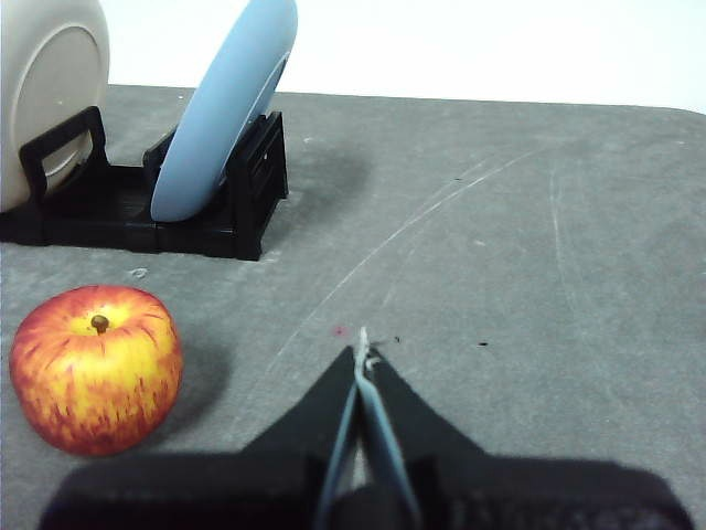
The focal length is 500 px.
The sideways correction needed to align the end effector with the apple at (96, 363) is 4 in to the left.
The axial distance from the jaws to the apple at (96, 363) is 2 in.
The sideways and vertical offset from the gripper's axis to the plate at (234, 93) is 3 in to the left and 2 in up.
